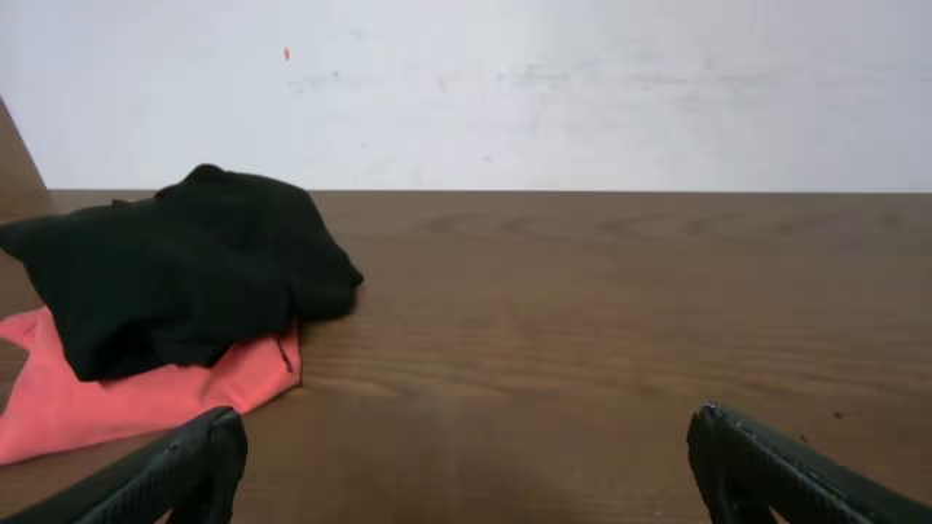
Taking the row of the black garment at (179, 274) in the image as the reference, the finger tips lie below it.
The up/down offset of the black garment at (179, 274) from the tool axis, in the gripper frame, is 63 mm down.
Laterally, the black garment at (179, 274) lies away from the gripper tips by 180 mm to the left.
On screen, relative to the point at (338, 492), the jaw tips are higher.
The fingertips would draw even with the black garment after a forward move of 189 mm.
